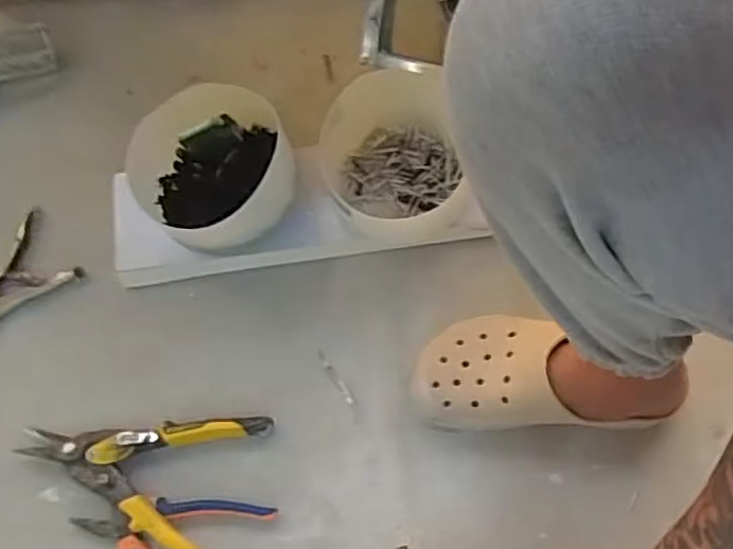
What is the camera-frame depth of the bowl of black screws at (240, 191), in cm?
67.9
